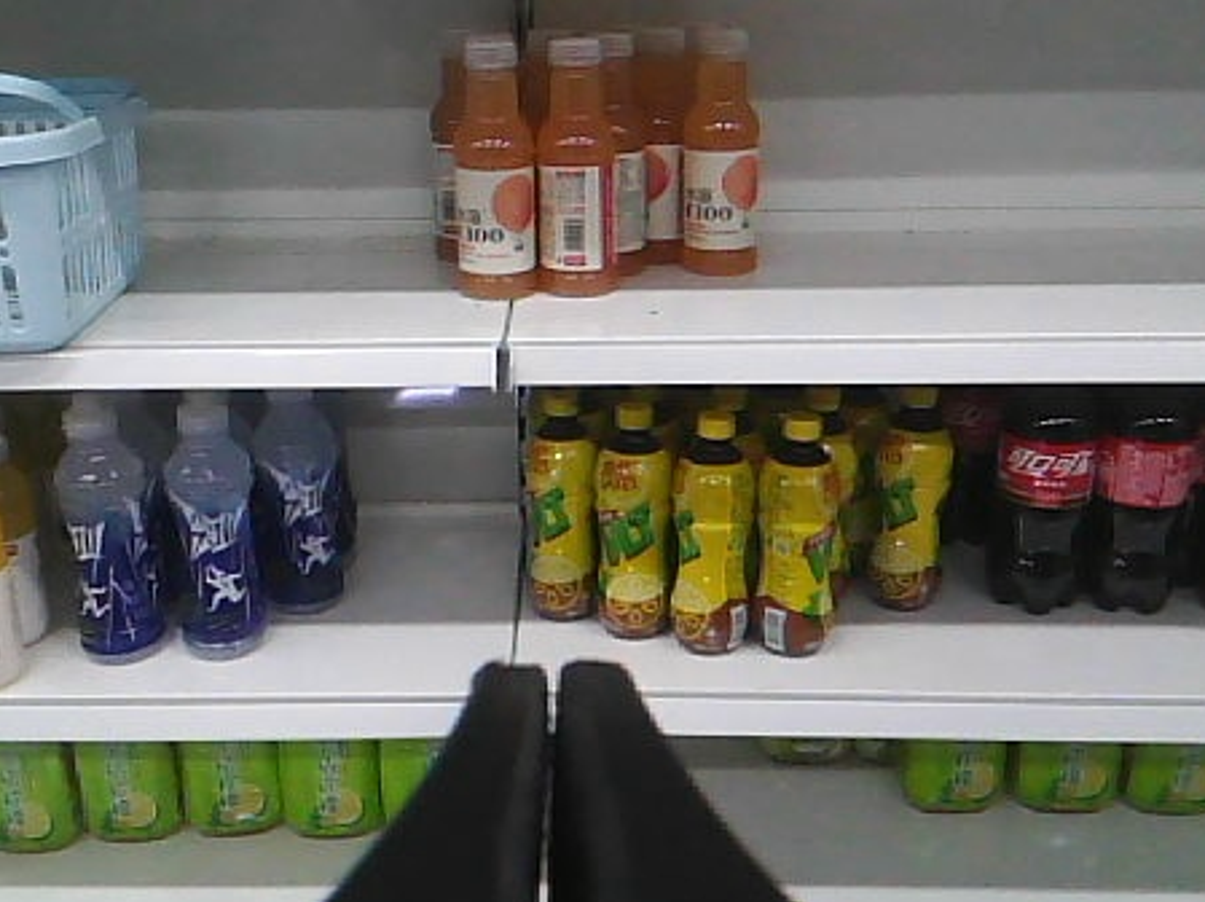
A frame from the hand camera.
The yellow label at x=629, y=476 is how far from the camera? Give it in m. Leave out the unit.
1.08

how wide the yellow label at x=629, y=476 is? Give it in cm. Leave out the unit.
6

